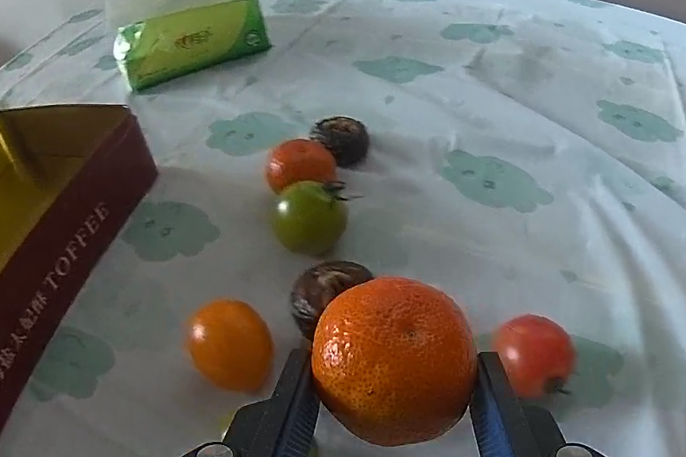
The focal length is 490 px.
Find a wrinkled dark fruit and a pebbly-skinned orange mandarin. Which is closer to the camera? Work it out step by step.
Wrinkled dark fruit: pixel (340, 137), depth ≈ 28.1 cm
Pebbly-skinned orange mandarin: pixel (394, 360), depth ≈ 10.0 cm
Comparison: 10.0 < 28.1
Closer: pebbly-skinned orange mandarin
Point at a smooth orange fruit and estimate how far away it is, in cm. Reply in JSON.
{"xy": [229, 344], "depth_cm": 17.7}
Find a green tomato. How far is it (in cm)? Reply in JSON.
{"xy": [308, 217], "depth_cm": 22.3}
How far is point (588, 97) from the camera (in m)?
0.338
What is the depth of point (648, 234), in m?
0.240
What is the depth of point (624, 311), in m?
0.210
